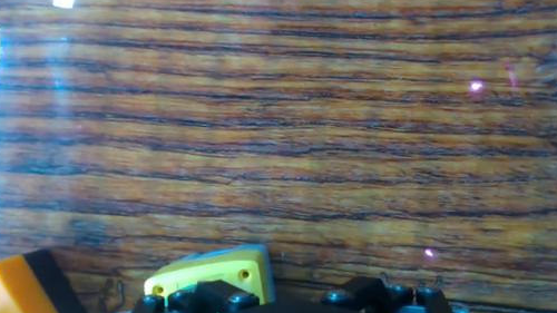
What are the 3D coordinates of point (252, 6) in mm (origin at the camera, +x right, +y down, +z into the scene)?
(-19, -112, 374)

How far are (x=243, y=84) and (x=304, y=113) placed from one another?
5.1cm

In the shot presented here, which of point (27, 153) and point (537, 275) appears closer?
point (537, 275)

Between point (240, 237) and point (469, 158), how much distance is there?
176 mm

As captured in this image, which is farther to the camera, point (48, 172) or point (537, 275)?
point (48, 172)

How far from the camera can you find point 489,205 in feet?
1.170

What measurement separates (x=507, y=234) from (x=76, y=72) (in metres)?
0.337

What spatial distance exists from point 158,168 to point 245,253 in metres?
0.100

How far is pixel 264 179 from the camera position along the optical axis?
371 mm

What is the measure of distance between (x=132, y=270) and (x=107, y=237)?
3.0 cm

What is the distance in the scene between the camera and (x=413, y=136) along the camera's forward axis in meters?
0.362

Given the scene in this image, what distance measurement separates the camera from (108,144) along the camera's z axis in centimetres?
38.1

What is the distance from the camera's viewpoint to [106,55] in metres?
0.383

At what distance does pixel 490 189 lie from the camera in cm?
35.7

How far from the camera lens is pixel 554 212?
1.158 feet

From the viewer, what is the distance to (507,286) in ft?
1.162

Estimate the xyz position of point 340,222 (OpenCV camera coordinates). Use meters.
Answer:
(0.045, 0.048, 0.365)

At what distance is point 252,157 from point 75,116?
0.136 m

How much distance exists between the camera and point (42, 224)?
38.3cm

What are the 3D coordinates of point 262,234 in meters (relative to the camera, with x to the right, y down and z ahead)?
(-0.012, 0.057, 0.370)
